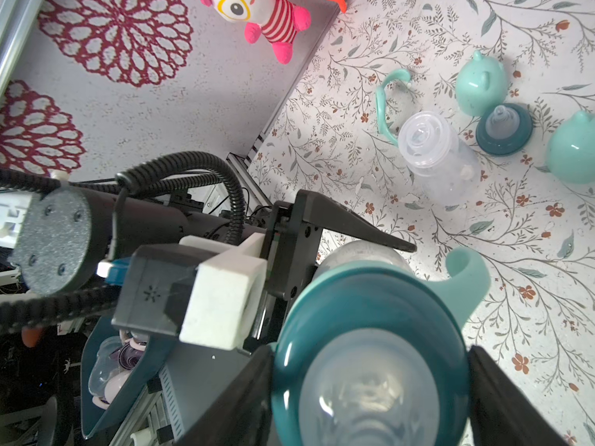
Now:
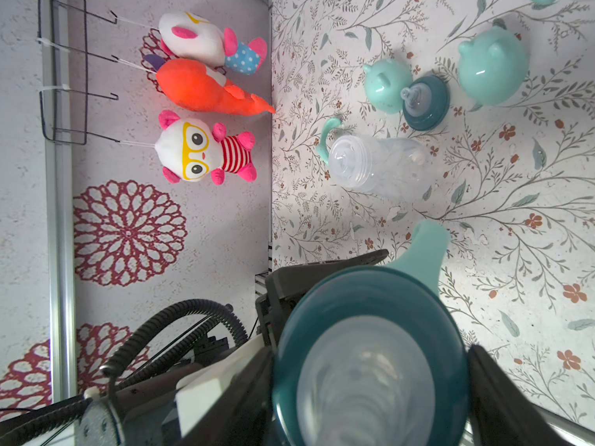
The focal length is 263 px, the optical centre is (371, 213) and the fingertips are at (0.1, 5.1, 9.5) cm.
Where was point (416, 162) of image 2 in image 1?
[462, 175]
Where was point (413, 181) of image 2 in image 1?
[447, 188]
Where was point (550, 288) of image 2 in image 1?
[505, 348]
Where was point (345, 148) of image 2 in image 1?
[431, 126]
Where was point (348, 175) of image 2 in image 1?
[418, 153]
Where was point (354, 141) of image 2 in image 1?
[443, 127]
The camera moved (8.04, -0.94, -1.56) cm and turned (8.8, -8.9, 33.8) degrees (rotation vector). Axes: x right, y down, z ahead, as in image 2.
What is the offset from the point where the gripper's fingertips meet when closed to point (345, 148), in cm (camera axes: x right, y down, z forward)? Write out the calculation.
In image 1: (431, 126)
Lens distortion: small
Corrected for the turn = (431, 126) rotated by (-8.8, 8.9, -33.8) degrees = (422, 135)
Parallax in x = 422 - 345 = 77 px
Pixels from centre = 422 - 371 = 51 px
Depth = (focal length * move right - pixels from centre * move ahead) / parallax = (263 * 8.04 - 51 * (-1.56)) / 77 = (2114.52 - (-79.56)) / 77 = 2194.08 / 77 = 28.5 cm
Right of the camera: about -2.8 cm
Down from the camera: about -6.6 cm
From the fingertips = (right, down, depth) - fingertips = (-2.8, -6.6, 28.5) - (0.1, 5.1, 9.5) = (-2.9, -11.7, 19.0) cm
Would closing now pinch that exact spot? no
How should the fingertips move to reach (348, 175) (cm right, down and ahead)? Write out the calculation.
In image 1: (418, 153)
Lens distortion: small
Corrected for the turn = (418, 153) rotated by (-8.8, 8.9, -33.8) degrees = (427, 164)
Parallax in x = 427 - 348 = 79 px
Pixels from centre = 427 - 371 = 56 px
Depth = (focal length * move right - pixels from centre * move ahead) / parallax = (263 * 8.04 - 56 * (-1.56)) / 79 = (2114.52 - (-87.36)) / 79 = 2201.88 / 79 = 27.9 cm
Right of the camera: about -2.3 cm
Down from the camera: about -3.8 cm
From the fingertips = (right, down, depth) - fingertips = (-2.3, -3.8, 27.9) - (0.1, 5.1, 9.5) = (-2.4, -8.9, 18.4) cm
Would closing now pinch that exact spot? no
